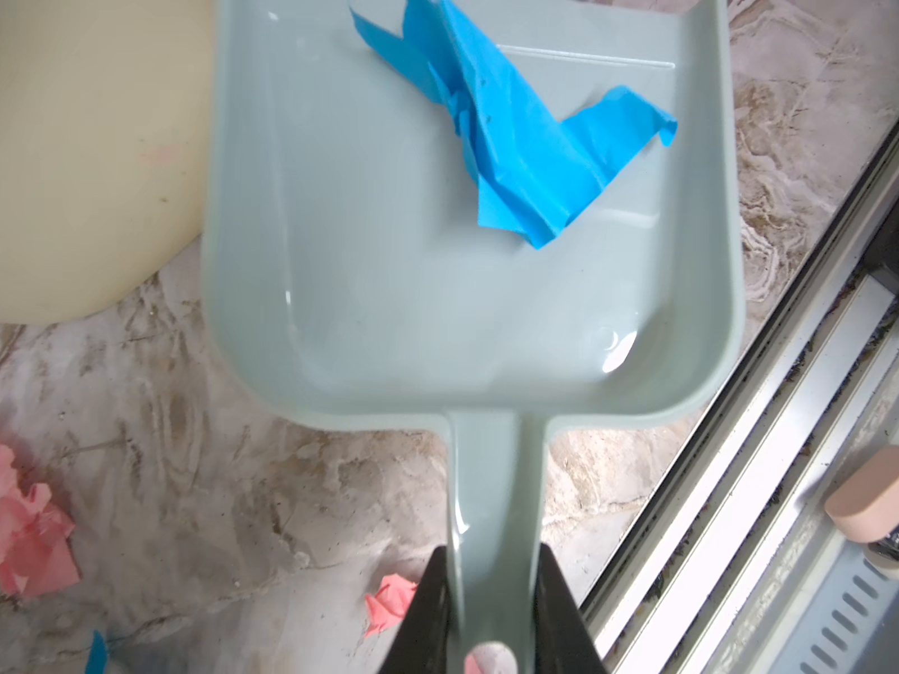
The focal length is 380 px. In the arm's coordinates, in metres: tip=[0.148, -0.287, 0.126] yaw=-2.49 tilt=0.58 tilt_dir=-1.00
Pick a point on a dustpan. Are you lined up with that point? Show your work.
Dustpan: pixel (387, 314)
Where the gripper would land: (483, 575)
Gap right in the image ≈ -0.026 m
Gap up in the image ≈ 0.061 m
Image right, in the arm's axes = (cos(yaw), sin(yaw)) = (cos(-2.49), sin(-2.49)) = (-0.795, -0.606)
Image up, in the arm's axes = (-sin(yaw), cos(yaw)) = (0.606, -0.795)
Move = gap right × image right + gap up × image up = -0.026 × (-0.795, -0.606) + 0.061 × (0.606, -0.795) = (0.058, -0.033) m
New position = tip + move = (0.148, -0.287) + (0.058, -0.033) = (0.206, -0.320) m
Length of the move = √(0.058² + (-0.033)²) = 0.067 m
Lined up (within 0.02 m)? 0.067 ≥ 0.02, so no
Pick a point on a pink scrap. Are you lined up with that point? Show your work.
Pink scrap: pixel (46, 563)
Where the gripper would land: (483, 575)
Gap right in the image ≈ -0.218 m
Gap up in the image ≈ -0.036 m, after correcting for the viewing angle (in raw pixels, the point is above the landing spot)
Image right, in the arm's axes = (cos(yaw), sin(yaw)) = (cos(-2.49), sin(-2.49)) = (-0.795, -0.606)
Image up, in the arm's axes = (-sin(yaw), cos(yaw)) = (0.606, -0.795)
Move = gap right × image right + gap up × image up = -0.218 × (-0.795, -0.606) + (-0.036) × (0.606, -0.795) = (0.151, 0.161) m
New position = tip + move = (0.148, -0.287) + (0.151, 0.161) = (0.299, -0.126) m
Length of the move = √(0.151² + 0.161²) = 0.221 m
Lined up (within 0.02 m)? 0.221 ≥ 0.02, so no
